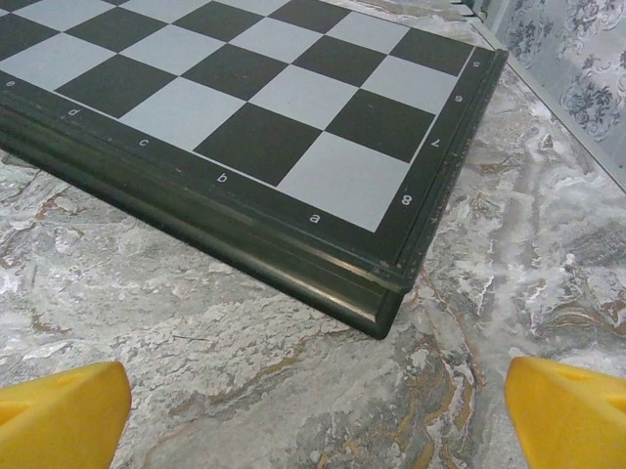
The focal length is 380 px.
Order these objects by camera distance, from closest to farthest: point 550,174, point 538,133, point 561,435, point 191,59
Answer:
point 561,435 < point 191,59 < point 550,174 < point 538,133

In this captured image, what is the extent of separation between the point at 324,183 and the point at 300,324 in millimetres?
58

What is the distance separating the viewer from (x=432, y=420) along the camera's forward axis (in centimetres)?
13.6

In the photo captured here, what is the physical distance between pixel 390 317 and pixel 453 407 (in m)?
0.039

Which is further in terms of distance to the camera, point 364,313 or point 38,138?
point 38,138

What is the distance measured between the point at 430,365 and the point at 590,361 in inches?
2.62

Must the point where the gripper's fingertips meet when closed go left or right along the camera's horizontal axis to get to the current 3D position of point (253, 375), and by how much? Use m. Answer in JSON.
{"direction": "left", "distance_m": 0.024}

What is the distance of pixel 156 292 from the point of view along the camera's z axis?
0.160m

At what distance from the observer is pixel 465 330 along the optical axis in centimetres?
15.8

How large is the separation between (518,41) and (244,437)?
17.40 inches

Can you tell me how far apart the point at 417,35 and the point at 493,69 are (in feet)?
0.165

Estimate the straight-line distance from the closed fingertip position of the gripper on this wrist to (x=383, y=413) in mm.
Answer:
57

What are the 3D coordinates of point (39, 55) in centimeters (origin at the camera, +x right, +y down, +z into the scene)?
(-13.8, -9.0, 18.9)

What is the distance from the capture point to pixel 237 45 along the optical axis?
206mm

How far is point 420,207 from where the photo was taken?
0.468ft

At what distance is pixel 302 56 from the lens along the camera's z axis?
0.668 ft

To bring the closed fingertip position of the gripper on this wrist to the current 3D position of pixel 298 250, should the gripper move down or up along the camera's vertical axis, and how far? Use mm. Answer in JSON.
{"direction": "up", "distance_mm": 30}

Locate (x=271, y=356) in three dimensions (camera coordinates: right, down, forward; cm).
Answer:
(-1.6, 4.7, 14.7)

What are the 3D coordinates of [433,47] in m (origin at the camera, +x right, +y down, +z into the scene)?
(0.069, -0.109, 0.219)

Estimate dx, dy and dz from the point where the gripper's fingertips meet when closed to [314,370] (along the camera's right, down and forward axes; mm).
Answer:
(-1, 16, 51)

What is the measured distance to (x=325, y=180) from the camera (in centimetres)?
14.8

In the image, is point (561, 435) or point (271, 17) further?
point (271, 17)

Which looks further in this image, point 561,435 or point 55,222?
point 55,222

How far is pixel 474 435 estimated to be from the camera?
0.439 ft

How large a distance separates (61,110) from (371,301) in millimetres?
155

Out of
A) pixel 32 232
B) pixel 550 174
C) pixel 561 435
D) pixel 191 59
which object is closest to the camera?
pixel 561 435

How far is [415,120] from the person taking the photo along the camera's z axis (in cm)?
17.5
